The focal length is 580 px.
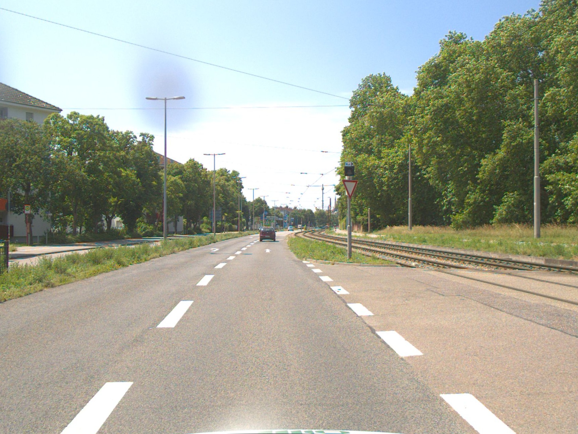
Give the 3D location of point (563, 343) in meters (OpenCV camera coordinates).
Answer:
(3.23, 1.42, 6.96)

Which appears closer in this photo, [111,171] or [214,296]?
[214,296]

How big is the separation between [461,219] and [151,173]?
38867mm

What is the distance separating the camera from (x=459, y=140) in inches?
2350

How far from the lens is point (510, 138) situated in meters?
53.2

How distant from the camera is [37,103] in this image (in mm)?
64757

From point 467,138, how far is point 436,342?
55707 mm

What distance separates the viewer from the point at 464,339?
7.46 m

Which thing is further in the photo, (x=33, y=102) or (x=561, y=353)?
(x=33, y=102)

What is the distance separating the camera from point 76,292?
1361 centimetres

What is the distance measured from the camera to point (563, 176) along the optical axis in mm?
49932

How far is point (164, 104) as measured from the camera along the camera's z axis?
114ft

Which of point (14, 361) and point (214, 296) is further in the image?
point (214, 296)

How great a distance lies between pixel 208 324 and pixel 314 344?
2.24 meters

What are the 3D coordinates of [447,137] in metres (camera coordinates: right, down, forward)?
(16.02, -7.66, 59.33)

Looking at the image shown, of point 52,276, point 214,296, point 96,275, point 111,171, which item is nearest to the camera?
point 214,296

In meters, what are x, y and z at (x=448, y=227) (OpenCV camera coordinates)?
(20.62, 1.29, 76.08)

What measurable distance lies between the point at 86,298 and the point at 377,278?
7.74m

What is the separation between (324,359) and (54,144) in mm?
51177

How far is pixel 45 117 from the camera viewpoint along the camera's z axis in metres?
64.8

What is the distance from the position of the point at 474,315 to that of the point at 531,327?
1346 millimetres

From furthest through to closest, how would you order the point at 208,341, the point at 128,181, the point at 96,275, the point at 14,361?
the point at 128,181, the point at 96,275, the point at 208,341, the point at 14,361

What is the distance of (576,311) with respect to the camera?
925cm
